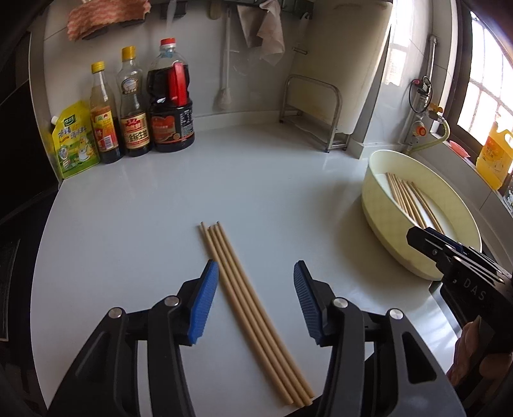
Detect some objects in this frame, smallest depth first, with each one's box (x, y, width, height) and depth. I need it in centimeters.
wooden chopstick: [214, 222, 101, 183], 21.5 cm
glass sauce bottle: [117, 46, 33, 111], 32.4 cm
large dark sauce bottle: [147, 38, 48, 114], 32.8 cm
white brush: [217, 5, 14, 105], 44.7 cm

